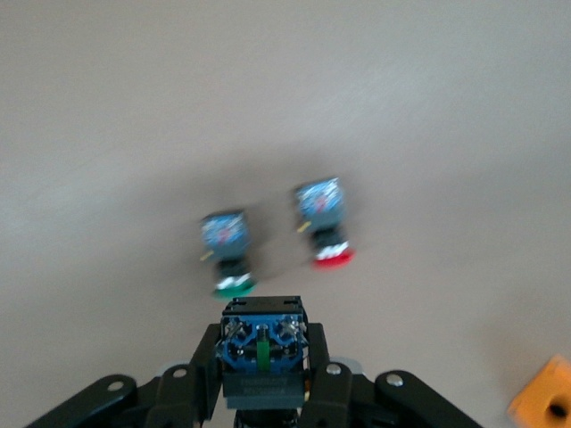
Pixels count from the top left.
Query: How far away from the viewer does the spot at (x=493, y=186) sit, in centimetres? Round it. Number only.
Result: 32
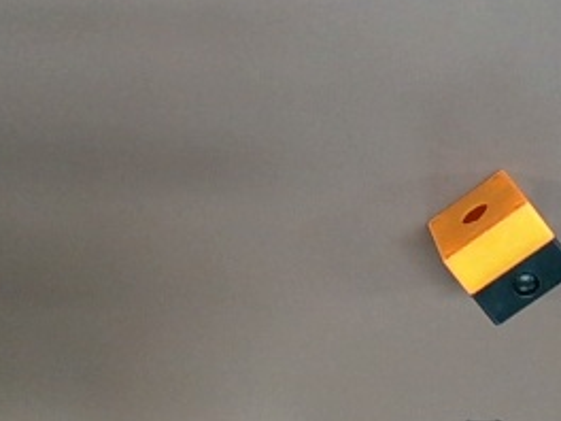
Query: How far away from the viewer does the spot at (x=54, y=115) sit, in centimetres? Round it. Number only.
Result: 62
